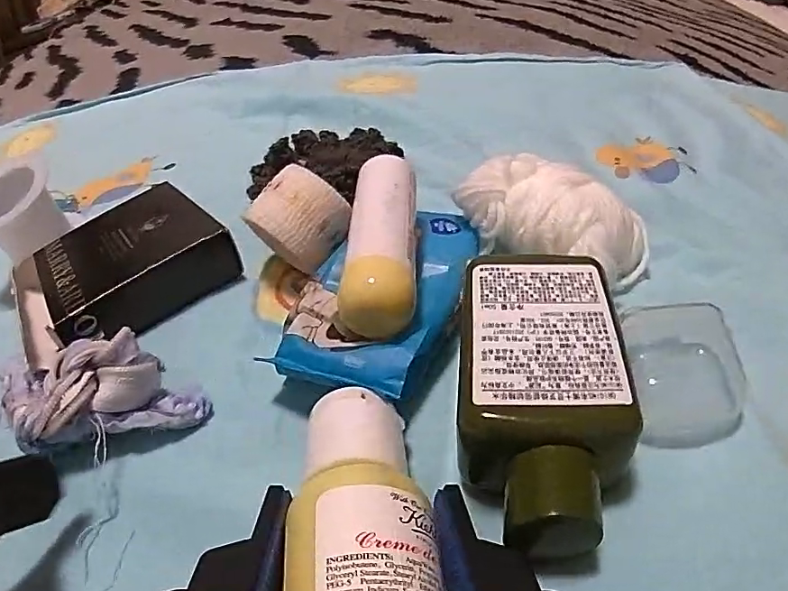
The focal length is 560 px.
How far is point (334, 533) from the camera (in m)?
0.094
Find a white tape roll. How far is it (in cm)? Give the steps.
Position in the image: (297, 218)
Edges: (271, 250), (329, 184)
Apparent size = √((329 - 271)² + (250 - 184)²) = 88 px
Physical size ≈ 2.9 cm
Distance = focal length × physical size / apparent size = 560 × 2.9 / 88 = 18.5 cm
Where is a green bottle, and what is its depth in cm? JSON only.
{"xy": [545, 381], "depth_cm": 11.4}
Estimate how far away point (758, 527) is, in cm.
10.0
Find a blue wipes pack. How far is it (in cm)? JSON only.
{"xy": [401, 359], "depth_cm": 14.6}
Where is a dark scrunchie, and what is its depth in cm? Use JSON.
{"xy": [324, 151], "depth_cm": 23.5}
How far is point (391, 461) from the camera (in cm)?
11.5
